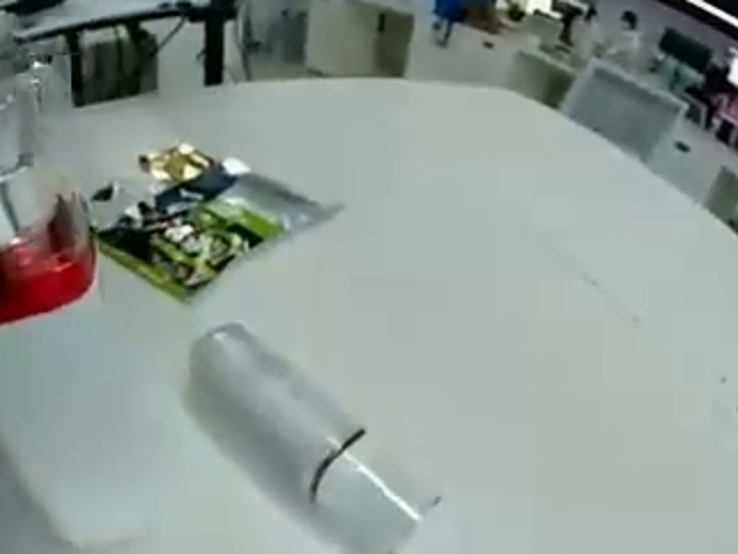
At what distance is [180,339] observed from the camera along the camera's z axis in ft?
0.78

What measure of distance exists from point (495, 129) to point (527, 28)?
4493 mm

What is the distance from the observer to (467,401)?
0.811ft

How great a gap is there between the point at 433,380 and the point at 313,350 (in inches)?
2.59

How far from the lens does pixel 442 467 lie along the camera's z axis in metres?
0.21

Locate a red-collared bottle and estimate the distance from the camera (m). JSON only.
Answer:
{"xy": [8, 247], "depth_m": 0.073}

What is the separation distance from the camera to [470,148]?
58.6 cm

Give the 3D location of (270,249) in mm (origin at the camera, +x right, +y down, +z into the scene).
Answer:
(-65, -19, 318)

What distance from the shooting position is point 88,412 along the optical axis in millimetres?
97

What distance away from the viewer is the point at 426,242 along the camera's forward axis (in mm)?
368

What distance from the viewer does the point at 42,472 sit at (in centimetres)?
10.0

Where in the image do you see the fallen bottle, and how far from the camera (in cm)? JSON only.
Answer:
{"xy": [306, 442], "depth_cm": 17.5}

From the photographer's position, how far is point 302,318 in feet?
0.89

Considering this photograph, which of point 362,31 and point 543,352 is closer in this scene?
point 543,352

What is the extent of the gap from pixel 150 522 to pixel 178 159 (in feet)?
1.11

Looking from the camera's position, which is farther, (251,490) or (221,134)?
(221,134)

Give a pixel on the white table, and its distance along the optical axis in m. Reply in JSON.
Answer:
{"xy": [605, 350], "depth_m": 0.314}

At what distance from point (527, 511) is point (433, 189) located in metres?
0.31

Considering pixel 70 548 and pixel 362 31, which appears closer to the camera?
pixel 70 548

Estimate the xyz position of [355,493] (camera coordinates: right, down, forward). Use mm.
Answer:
(-3, 80, 168)
